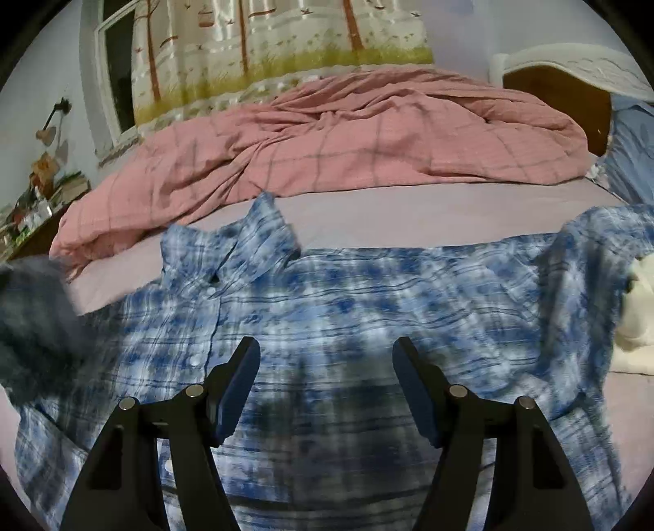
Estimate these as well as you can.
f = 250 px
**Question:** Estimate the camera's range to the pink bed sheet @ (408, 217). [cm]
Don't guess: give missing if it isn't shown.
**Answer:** 33.8

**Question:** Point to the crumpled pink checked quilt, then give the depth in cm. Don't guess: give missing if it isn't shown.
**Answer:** (327, 134), 45.4 centimeters

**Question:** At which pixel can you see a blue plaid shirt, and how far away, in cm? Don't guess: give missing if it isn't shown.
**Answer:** (368, 293), 23.4 centimeters

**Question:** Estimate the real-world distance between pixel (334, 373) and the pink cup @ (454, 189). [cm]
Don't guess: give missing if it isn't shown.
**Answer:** missing

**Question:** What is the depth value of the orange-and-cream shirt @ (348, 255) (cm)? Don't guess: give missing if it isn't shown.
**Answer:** missing

